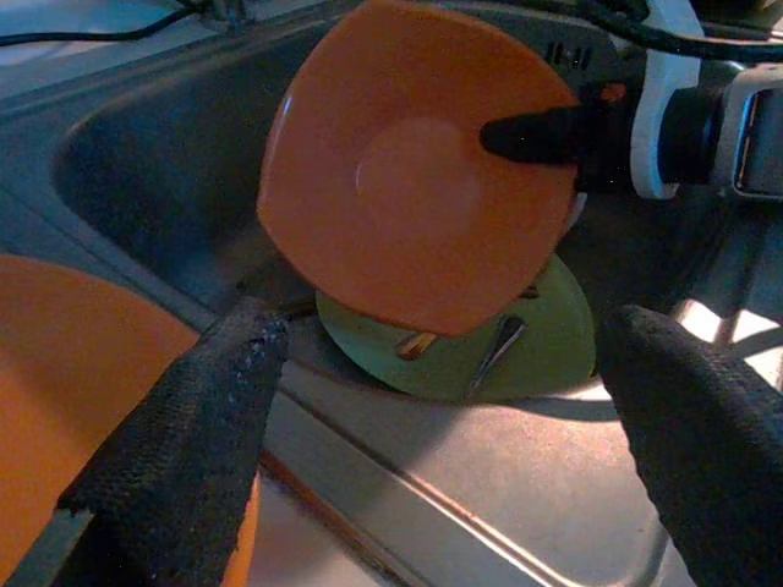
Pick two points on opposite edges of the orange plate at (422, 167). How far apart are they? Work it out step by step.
True size ≈ 17.2 cm
Edges: (278, 114), (564, 220)
Apparent size = √((564 - 278)² + (220 - 114)²) = 305 px
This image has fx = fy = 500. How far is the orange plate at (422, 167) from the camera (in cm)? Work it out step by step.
Distance = focal length × true size / apparent size = 500 × 17.2 / 305 = 28.2 cm
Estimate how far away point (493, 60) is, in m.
0.269
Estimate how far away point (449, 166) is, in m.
0.307
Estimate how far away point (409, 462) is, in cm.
16.2
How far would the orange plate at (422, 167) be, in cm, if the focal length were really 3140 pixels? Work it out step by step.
Distance = focal length × true size / apparent size = 3140 × 17.2 / 305 = 177.1 cm
